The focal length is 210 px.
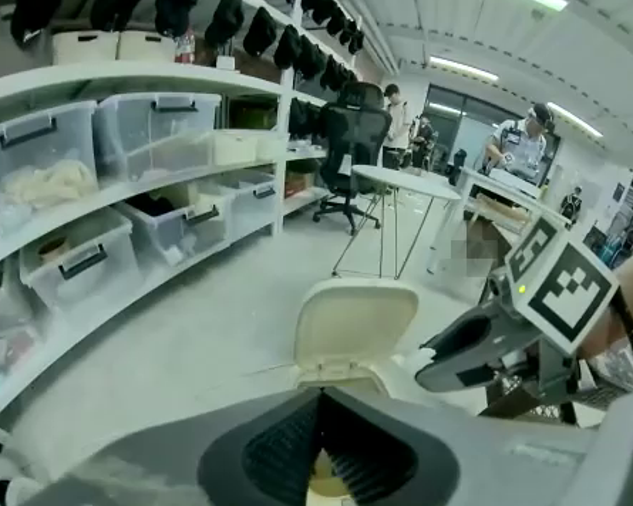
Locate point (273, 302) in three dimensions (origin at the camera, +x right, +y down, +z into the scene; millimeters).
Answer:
(-223, 255, 1086)

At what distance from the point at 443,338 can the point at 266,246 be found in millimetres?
1421

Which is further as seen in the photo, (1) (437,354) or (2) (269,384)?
(2) (269,384)

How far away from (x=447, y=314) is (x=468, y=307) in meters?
0.240

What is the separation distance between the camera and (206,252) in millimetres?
1034

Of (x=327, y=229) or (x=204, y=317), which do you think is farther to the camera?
(x=327, y=229)

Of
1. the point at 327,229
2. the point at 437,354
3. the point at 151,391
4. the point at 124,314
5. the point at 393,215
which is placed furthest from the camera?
the point at 393,215

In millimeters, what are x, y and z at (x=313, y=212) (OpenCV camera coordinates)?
(-28, -417, 2205)

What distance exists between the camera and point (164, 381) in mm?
631

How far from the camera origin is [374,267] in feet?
4.890

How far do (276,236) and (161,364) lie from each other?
1.188 meters

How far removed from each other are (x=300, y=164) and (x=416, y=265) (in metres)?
1.523

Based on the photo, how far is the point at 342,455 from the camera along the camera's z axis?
7.6 centimetres

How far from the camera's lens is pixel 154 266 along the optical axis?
84.9 centimetres

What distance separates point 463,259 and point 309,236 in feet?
4.883

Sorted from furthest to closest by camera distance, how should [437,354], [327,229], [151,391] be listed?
[327,229] → [151,391] → [437,354]

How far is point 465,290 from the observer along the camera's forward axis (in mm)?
1415

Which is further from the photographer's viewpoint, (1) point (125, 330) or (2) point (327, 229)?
(2) point (327, 229)

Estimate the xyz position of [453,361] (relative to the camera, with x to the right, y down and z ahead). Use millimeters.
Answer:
(126, 96, 161)

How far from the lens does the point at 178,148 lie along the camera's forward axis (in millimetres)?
711

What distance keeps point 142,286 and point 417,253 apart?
1.947m

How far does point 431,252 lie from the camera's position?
6.139 feet

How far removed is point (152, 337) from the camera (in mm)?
775
